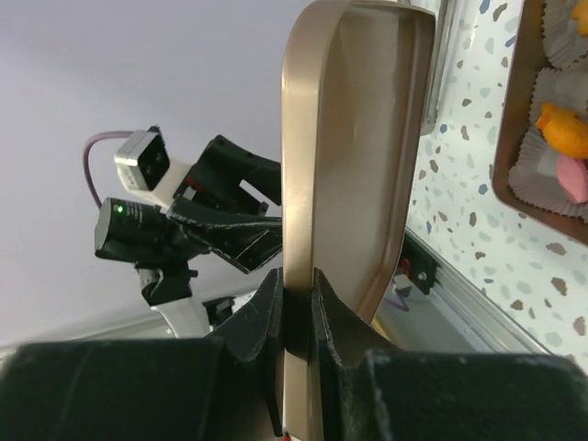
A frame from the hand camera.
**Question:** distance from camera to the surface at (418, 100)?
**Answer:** ~220 mm

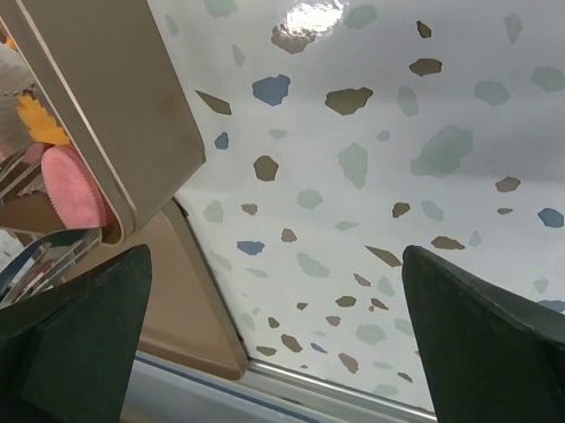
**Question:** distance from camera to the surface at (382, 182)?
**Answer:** ~189 mm

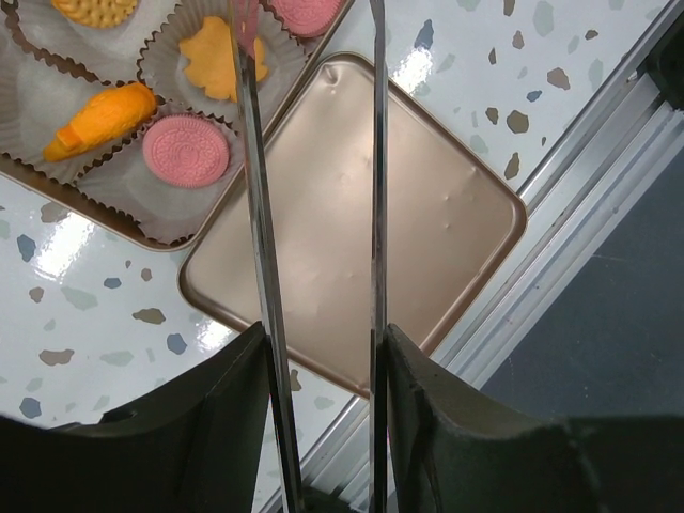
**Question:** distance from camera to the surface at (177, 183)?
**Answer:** ~236 mm

